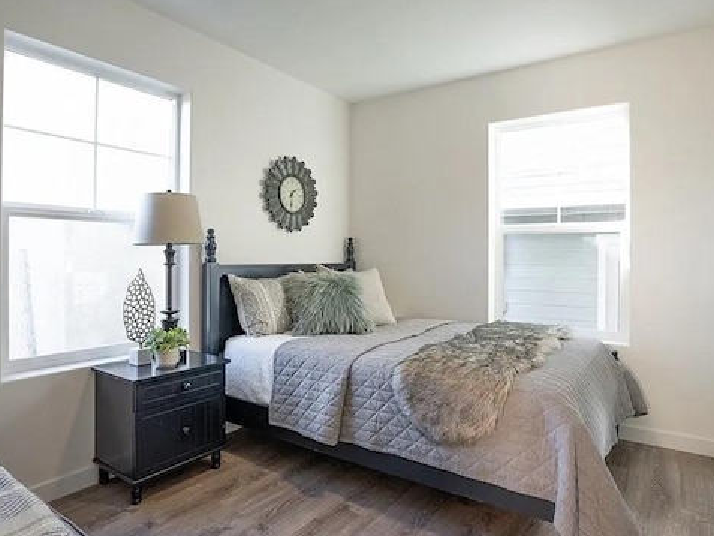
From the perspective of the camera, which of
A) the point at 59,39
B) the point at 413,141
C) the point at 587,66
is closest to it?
the point at 59,39

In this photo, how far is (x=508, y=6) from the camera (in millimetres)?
2440

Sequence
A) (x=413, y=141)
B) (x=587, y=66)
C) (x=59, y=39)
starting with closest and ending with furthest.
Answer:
(x=59, y=39)
(x=587, y=66)
(x=413, y=141)

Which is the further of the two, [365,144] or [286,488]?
[365,144]

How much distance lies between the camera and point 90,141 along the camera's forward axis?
8.46ft

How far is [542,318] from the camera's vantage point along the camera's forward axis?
340 centimetres

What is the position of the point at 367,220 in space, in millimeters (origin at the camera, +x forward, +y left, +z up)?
(4107, -99, 419)

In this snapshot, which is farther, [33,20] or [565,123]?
[565,123]

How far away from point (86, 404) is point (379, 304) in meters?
1.88

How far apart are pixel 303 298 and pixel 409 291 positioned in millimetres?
1160

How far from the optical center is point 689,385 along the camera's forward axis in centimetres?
275

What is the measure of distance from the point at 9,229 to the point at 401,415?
2.01 metres

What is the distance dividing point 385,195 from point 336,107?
0.87 m

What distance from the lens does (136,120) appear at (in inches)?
110

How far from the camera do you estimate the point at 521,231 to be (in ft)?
11.4

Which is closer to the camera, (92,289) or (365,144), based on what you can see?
(92,289)

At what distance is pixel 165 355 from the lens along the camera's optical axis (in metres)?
2.43

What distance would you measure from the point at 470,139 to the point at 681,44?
1.41 m

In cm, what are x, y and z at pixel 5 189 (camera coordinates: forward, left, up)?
(224, 163, 37)

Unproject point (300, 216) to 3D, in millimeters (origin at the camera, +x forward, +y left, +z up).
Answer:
(3663, 438, 407)

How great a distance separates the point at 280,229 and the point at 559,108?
2151 millimetres

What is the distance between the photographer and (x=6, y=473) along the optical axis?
1575mm

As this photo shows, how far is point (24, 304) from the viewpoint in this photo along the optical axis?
232 cm
